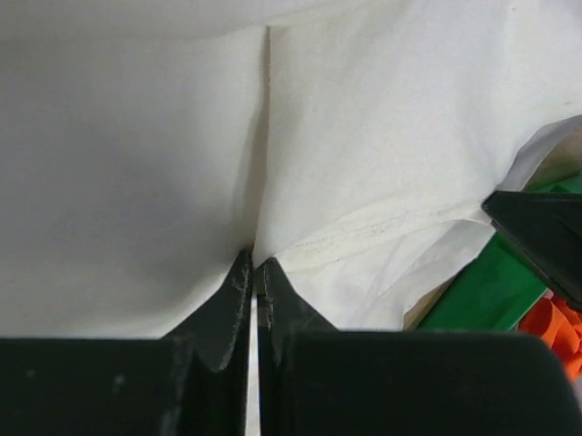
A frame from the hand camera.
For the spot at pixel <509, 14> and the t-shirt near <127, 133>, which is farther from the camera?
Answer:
The spot at pixel <509, 14>.
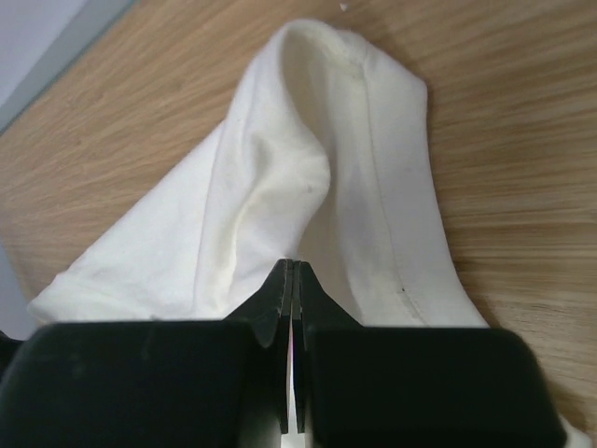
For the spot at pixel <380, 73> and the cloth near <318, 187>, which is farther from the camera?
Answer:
The cloth near <318, 187>.
